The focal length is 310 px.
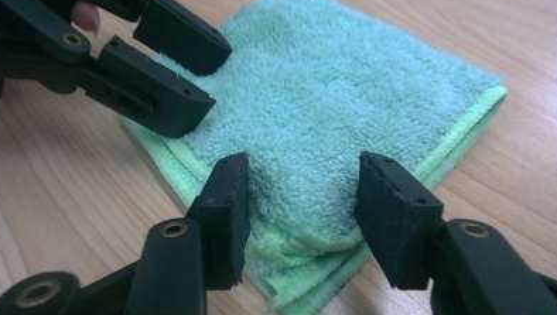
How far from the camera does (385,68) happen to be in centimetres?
11.6

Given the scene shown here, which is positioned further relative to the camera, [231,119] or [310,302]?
[231,119]

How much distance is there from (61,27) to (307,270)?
0.333 ft

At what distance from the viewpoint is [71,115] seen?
6.05 inches

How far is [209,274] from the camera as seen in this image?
2.73 inches

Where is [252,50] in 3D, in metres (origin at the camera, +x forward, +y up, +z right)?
(0.146, 0.051, -0.012)

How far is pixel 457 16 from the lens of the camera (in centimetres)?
18.8

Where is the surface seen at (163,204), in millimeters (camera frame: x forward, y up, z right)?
(123, -19, -46)

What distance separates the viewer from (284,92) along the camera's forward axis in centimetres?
12.8

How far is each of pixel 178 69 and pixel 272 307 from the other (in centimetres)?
11.4

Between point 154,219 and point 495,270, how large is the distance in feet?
0.355

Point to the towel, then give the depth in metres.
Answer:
[347, 96], 0.110 metres

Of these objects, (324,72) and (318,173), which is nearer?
(318,173)

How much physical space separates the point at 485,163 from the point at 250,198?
0.332 ft

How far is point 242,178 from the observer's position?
83 mm

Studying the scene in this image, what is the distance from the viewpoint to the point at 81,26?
0.136 meters

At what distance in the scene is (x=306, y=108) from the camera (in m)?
0.108
